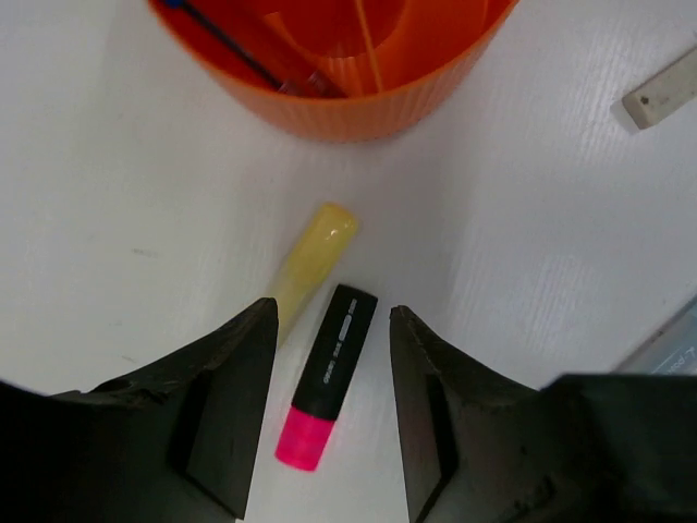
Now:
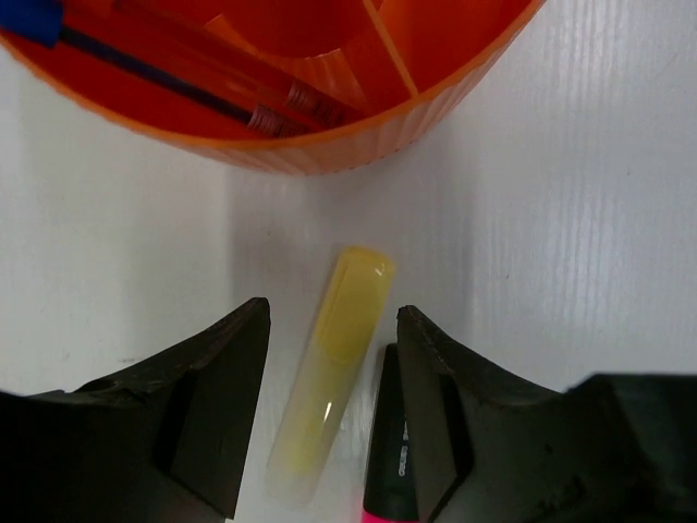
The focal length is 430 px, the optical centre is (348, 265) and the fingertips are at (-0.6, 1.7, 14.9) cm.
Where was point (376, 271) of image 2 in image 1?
[343, 224]
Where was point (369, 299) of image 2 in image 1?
[334, 242]
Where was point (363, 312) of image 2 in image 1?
[327, 252]
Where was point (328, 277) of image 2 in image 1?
[307, 222]
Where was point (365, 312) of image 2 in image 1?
[329, 252]
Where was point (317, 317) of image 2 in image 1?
[292, 248]
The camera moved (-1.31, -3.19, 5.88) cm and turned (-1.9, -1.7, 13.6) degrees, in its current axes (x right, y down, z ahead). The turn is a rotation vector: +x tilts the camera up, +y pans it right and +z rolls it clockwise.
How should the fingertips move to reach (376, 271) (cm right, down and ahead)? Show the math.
In image 1: (343, 224)
Lens distortion: small
With the camera's turn undone = (343, 224) rotated by (1.9, 1.7, -13.6) degrees = (344, 211)
Parallax in y = 211 - 271 = -60 px
Pixels from centre = 211 - 265 = -54 px
Depth = (focal length * move down - pixels from centre * move ahead) / parallax = (430 * (-3.19) - (-54) * 5.88) / (-60) = (-1371.7 - (-317.52)) / (-60) = -1054.18 / (-60) = 17.6 cm
Right of the camera = (x - centre x) * depth / focal length = (376 - 348) * 17.6 / 430 = 1.1 cm
Down from the camera = (y - centre y) * depth / focal length = (271 - 265) * 17.6 / 430 = 0.2 cm
From the fingertips = (right, down, depth) - fingertips = (1.1, 0.2, 17.6) - (-0.6, 1.7, 14.9) = (1.7, -1.5, 2.7) cm
If I closed now, would that point be between the fingertips? no
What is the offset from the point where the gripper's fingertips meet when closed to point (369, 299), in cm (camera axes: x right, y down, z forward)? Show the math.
In image 1: (334, 242)
Lens distortion: small
With the camera's turn undone = (334, 242) rotated by (1.9, 1.7, -13.6) degrees = (340, 230)
Parallax in y = 230 - 299 = -69 px
Pixels from centre = 230 - 265 = -35 px
Depth = (focal length * move down - pixels from centre * move ahead) / parallax = (430 * (-3.19) - (-35) * 5.88) / (-69) = (-1371.7 - (-205.8)) / (-69) = -1165.9 / (-69) = 16.9 cm
Right of the camera = (x - centre x) * depth / focal length = (369 - 348) * 16.9 / 430 = 0.8 cm
Down from the camera = (y - centre y) * depth / focal length = (299 - 265) * 16.9 / 430 = 1.3 cm
From the fingertips = (right, down, depth) - fingertips = (0.8, 1.3, 16.9) - (-0.6, 1.7, 14.9) = (1.4, -0.4, 2.0) cm
If I closed now, would that point be between the fingertips? maybe
